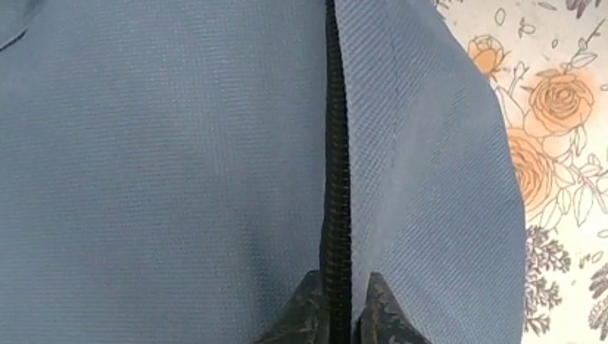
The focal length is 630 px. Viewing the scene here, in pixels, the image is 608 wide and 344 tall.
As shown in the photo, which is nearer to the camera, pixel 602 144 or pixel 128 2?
pixel 128 2

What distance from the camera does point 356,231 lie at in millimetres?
144

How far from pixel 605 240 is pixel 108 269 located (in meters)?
0.189

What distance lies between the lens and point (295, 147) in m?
0.200

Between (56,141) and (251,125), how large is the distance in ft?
0.218

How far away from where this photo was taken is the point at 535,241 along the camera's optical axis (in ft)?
0.824

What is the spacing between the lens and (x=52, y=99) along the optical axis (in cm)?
22.1

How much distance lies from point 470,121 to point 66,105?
5.22 inches

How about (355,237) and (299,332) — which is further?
(355,237)

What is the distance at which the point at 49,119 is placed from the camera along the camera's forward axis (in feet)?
0.719

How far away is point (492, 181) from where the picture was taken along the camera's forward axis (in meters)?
0.194

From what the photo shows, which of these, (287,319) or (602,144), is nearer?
(287,319)

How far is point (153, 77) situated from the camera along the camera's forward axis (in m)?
0.213

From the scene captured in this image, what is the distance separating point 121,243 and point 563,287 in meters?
0.168

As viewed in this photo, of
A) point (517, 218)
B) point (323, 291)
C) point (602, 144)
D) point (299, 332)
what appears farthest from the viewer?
point (602, 144)

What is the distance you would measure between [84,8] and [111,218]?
7.5 cm

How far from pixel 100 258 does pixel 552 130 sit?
0.187 metres

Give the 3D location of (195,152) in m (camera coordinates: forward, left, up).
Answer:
(0.206, 0.034, 0.006)

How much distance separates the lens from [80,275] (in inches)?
8.15

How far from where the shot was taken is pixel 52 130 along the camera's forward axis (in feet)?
0.716

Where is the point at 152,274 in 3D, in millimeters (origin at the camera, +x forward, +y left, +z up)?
(203, 47, -33)

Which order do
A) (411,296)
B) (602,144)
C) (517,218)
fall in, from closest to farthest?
(411,296) → (517,218) → (602,144)

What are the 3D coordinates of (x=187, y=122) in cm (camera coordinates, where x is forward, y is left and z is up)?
(20.8, 3.7, 1.5)
